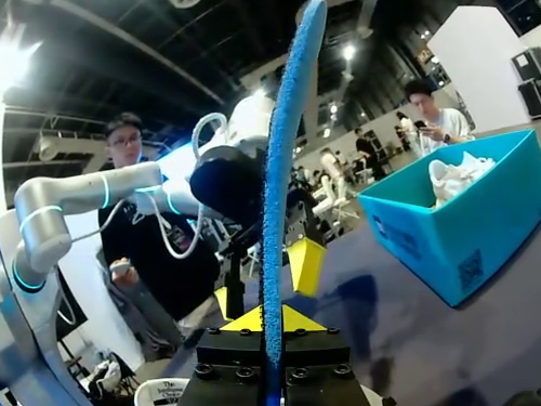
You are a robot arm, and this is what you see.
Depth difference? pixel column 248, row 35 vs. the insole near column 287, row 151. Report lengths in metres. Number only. 4.32
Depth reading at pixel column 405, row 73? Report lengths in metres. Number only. 5.36
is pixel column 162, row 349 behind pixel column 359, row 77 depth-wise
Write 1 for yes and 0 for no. 0
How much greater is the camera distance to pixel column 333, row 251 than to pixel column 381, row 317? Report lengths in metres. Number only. 0.41
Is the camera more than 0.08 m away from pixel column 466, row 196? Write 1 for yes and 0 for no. 1
